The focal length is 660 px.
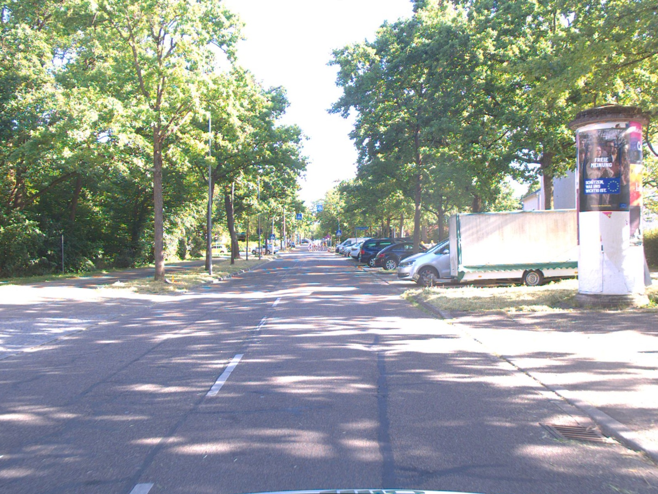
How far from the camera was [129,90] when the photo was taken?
25035 millimetres

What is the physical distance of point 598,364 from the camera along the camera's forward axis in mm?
8577

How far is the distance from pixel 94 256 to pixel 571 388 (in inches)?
1420

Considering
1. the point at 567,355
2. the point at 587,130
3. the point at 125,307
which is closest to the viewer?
the point at 567,355

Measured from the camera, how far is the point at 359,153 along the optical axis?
36610mm

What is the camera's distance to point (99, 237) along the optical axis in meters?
44.1

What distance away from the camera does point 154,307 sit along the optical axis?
1872 centimetres

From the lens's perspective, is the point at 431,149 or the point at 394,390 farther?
the point at 431,149

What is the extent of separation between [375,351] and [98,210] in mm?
42323

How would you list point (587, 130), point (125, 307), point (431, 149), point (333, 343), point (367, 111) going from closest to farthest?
1. point (333, 343)
2. point (587, 130)
3. point (125, 307)
4. point (367, 111)
5. point (431, 149)

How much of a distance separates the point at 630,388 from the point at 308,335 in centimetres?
556

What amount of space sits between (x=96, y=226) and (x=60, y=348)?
32155 mm

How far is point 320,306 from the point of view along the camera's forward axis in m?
16.6

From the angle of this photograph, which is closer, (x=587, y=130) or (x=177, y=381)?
(x=177, y=381)

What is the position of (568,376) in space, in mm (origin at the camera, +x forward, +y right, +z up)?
(7947, 2882, -1477)

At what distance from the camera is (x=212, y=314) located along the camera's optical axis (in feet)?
52.4

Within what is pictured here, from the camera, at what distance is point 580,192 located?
48.3ft

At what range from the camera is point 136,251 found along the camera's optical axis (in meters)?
43.8

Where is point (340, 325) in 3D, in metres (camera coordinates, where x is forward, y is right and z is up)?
(12.76, 0.22, -1.43)

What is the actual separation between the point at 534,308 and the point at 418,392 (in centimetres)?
781

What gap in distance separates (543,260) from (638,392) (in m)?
13.5

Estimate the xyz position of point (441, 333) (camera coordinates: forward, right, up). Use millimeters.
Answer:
(11481, 1941, -1423)

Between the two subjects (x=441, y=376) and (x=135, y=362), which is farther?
(x=135, y=362)
